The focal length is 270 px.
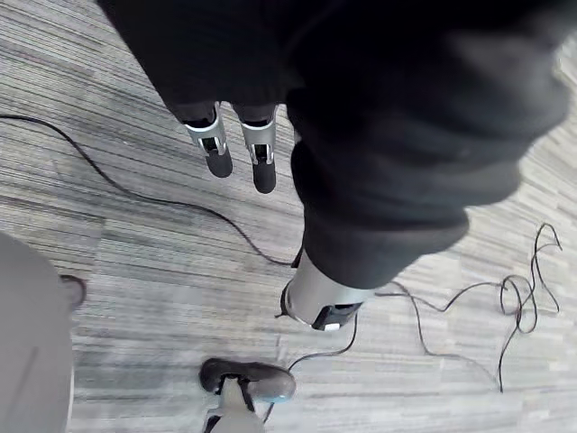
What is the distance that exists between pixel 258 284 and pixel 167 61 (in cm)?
60.8

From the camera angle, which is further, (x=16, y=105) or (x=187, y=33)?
(x=16, y=105)

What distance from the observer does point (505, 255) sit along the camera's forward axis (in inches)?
42.88

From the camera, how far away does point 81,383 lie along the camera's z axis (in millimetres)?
511

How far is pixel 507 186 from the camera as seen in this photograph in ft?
0.230

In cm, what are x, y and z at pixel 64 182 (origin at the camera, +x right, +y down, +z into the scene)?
(-42.7, -8.1, 50.6)

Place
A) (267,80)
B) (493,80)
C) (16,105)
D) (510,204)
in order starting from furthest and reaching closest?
(510,204) > (16,105) > (267,80) > (493,80)

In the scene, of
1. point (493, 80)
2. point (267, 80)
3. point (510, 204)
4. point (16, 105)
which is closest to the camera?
point (493, 80)

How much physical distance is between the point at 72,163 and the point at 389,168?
63.5cm

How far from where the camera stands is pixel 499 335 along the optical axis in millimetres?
1067

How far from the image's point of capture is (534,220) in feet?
3.910

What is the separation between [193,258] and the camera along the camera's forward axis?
0.594m

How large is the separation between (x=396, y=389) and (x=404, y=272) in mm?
351

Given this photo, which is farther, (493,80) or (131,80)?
(131,80)

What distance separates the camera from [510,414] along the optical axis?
110.6 cm

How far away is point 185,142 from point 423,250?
1.988 feet

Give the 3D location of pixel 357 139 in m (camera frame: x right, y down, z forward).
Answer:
(0.014, -0.020, 0.063)

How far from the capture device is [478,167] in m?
0.062

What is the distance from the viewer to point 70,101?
19.99 inches

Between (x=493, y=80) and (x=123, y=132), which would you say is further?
(x=123, y=132)

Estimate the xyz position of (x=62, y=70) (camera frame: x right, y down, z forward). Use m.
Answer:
(-0.430, -0.288, 0.502)

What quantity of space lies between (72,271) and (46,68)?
0.373 m

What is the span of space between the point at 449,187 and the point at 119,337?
64.8 centimetres
